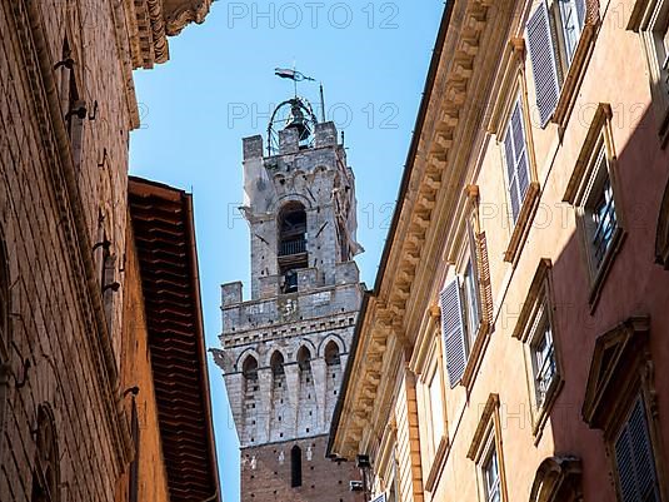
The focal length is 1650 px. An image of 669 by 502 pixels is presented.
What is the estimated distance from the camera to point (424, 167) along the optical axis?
21365 millimetres

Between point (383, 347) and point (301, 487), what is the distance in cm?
5059

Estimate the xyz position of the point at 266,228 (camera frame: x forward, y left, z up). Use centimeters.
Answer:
(7978, 326, 109)

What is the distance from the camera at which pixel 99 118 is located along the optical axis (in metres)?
18.2

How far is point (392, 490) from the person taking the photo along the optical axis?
2574 cm

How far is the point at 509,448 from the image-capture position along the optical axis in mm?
18045

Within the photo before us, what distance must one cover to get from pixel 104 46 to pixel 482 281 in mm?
5195

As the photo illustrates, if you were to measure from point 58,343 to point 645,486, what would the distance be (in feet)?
16.6

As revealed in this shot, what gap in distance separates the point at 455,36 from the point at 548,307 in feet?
14.2

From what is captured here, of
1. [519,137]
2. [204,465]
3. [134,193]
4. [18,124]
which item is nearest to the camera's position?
[18,124]

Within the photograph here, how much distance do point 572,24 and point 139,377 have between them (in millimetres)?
9557

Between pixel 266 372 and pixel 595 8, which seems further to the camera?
pixel 266 372

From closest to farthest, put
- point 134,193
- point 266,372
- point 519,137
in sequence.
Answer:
point 519,137 < point 134,193 < point 266,372

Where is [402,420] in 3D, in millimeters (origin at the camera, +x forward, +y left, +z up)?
(24476, -1001, -2503)

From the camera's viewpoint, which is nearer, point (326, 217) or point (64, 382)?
point (64, 382)

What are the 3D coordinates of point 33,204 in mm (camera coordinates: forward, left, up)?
(12874, 2345, 360)

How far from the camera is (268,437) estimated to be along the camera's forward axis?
75.8 metres

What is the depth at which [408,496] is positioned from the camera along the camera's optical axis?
23.9m

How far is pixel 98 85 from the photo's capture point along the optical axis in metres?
18.2

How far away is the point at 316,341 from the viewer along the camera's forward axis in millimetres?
77574

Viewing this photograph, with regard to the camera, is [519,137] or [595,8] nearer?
[595,8]

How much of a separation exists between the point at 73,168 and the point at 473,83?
261 inches

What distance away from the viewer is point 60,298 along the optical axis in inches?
565
